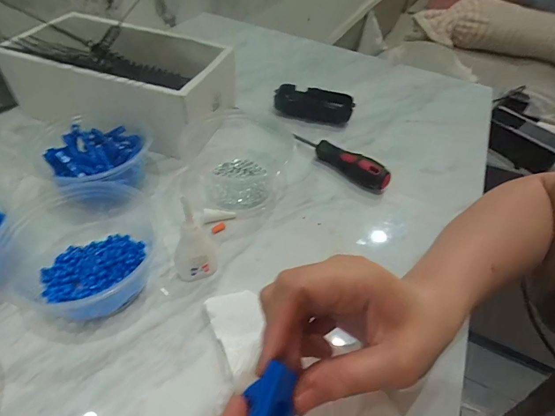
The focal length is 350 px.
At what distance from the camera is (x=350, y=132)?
0.480 meters

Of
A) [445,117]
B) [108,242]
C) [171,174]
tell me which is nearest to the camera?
[108,242]

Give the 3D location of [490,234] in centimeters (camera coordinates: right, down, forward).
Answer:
(17.6, 2.2, 28.8)

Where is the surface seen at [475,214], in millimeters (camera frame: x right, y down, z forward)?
(183, 6, 322)

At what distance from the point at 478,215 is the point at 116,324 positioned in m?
0.326

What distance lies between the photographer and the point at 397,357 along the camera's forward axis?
182mm

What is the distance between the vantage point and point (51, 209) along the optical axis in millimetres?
348

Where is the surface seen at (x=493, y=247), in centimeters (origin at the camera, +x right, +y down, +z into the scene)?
(17.1, 3.1, 27.6)

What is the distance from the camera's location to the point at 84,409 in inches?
9.19

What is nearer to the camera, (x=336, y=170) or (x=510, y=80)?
(x=336, y=170)

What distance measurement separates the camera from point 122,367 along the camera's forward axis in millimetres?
253

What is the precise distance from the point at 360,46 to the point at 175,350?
115.2 centimetres

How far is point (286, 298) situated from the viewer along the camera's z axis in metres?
0.170

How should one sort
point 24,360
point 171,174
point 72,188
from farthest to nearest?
point 171,174, point 72,188, point 24,360

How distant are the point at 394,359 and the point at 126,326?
0.203 m

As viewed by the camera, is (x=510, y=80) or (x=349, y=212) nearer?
(x=349, y=212)

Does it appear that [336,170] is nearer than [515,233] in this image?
No

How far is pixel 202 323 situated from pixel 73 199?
0.626 feet

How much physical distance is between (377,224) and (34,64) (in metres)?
0.408

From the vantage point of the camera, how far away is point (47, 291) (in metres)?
0.276

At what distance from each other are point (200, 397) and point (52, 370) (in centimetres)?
10.9

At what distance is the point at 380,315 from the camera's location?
188 millimetres

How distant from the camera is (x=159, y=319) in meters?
0.282
